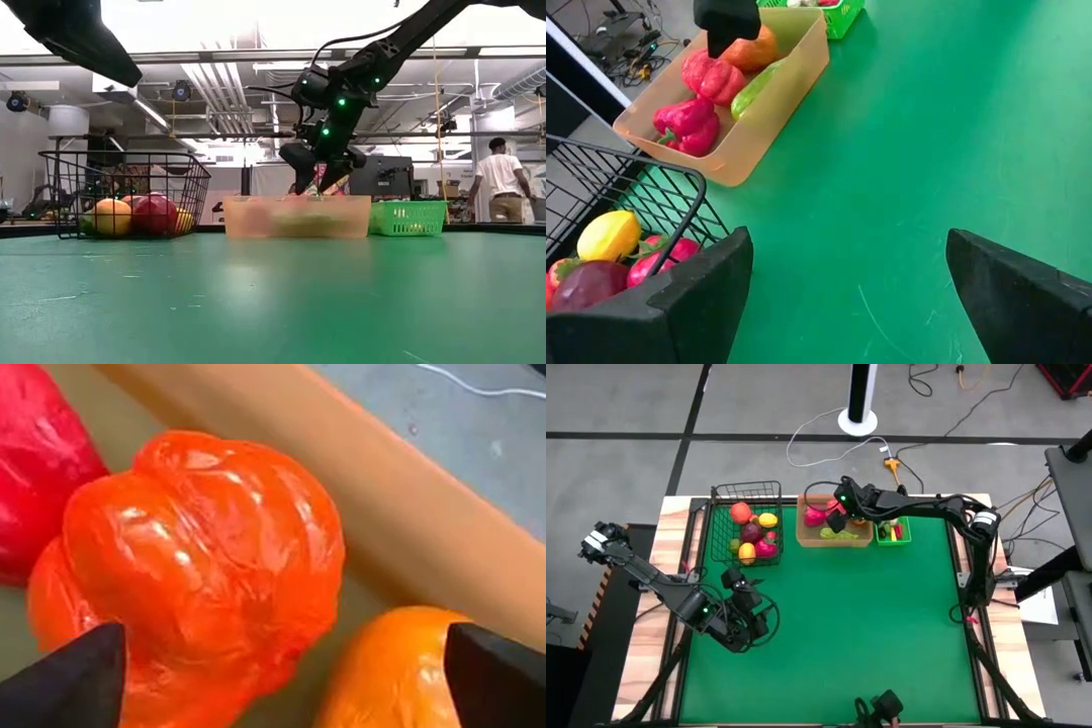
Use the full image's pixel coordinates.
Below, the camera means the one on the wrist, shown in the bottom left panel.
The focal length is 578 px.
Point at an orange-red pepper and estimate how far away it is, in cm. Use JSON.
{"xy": [197, 578], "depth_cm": 11.6}
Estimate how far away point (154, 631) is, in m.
0.118
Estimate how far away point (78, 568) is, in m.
0.122
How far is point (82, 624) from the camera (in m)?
0.123
